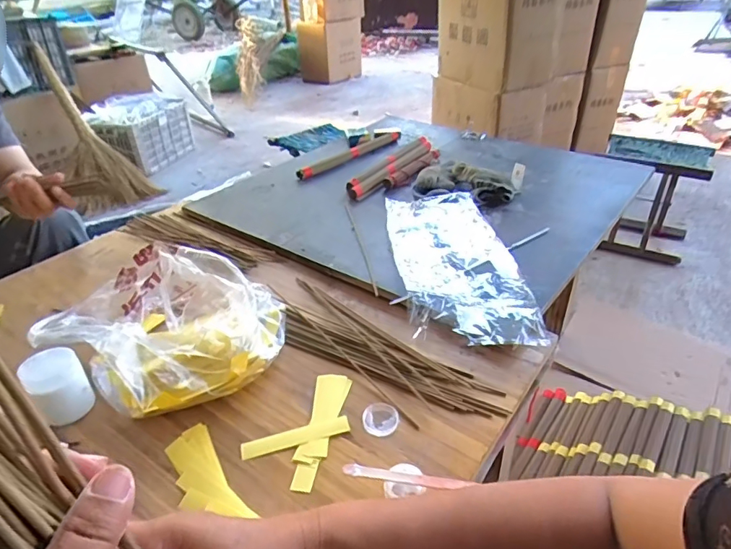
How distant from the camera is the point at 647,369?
1.104m

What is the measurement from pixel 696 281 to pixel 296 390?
4.313 ft

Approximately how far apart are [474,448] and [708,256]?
141.5cm

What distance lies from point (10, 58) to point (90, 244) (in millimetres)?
1437

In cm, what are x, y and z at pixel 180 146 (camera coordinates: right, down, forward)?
(-93.8, -65.2, 244.9)

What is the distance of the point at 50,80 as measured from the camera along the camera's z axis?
6.328ft

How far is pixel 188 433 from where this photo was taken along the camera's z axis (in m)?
0.502

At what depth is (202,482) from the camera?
0.453 meters

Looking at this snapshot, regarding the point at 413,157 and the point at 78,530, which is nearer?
the point at 78,530

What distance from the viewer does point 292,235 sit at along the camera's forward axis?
32.00 inches

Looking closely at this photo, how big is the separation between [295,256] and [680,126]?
2.358 metres

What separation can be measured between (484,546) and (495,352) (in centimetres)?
33.3

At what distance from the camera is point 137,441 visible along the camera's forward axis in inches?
19.51

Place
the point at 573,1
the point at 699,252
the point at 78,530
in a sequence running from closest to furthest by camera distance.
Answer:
1. the point at 78,530
2. the point at 699,252
3. the point at 573,1

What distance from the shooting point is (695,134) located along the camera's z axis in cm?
224.4

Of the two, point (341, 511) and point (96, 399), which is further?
point (96, 399)

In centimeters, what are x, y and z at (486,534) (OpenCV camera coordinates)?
(6.8, 14.6, 27.1)

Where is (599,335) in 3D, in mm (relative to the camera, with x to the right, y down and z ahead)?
(570, 149, 1176)

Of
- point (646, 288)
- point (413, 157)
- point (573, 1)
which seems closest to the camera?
point (413, 157)

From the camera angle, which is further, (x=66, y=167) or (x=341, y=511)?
(x=66, y=167)

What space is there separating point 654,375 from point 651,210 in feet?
2.023

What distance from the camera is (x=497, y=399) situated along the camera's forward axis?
52.8 cm

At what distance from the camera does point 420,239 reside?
74.6 centimetres
